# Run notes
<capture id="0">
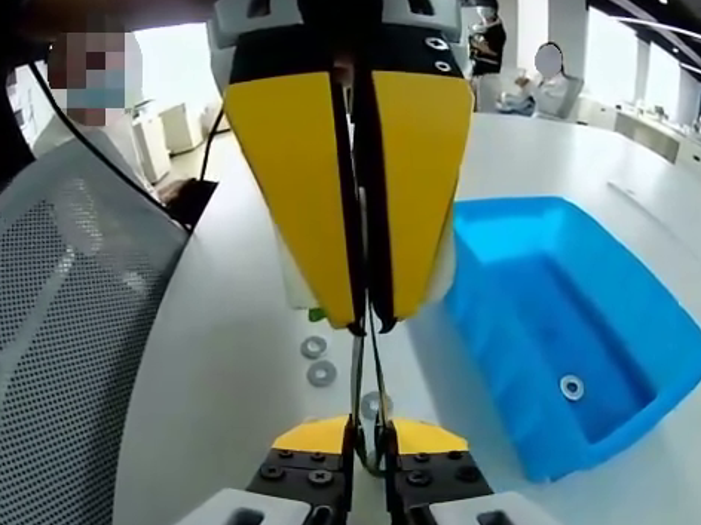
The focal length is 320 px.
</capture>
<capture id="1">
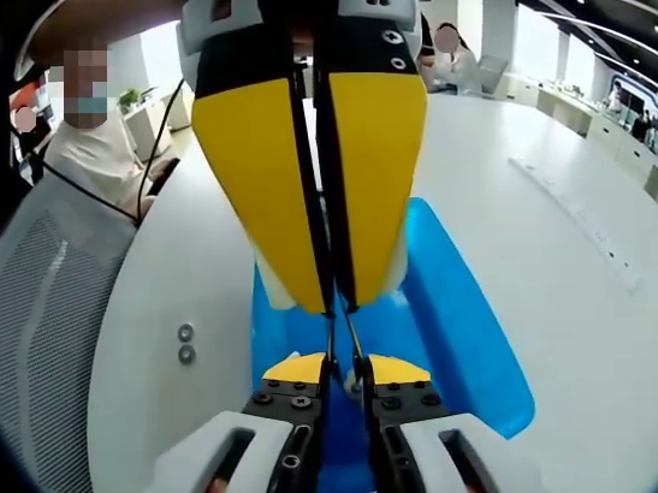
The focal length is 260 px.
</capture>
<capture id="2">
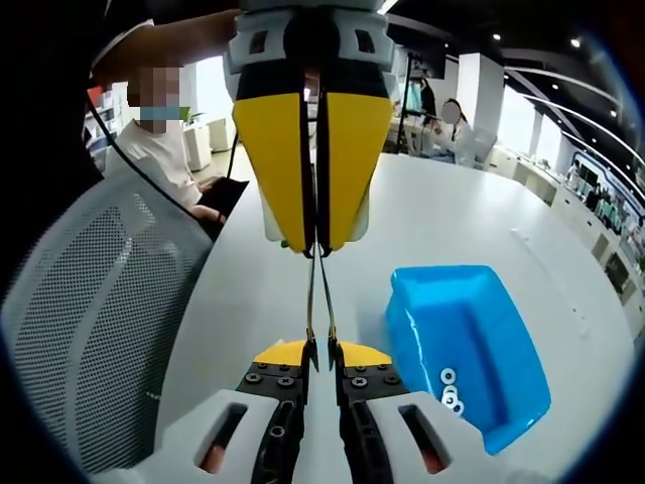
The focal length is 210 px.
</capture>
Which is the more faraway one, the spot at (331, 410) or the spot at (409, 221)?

the spot at (409, 221)

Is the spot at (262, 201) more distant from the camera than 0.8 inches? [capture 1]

yep

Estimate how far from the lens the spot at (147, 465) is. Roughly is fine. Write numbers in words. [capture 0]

four inches

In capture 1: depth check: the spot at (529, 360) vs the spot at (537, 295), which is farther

the spot at (537, 295)

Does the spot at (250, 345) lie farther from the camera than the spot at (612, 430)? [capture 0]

yep

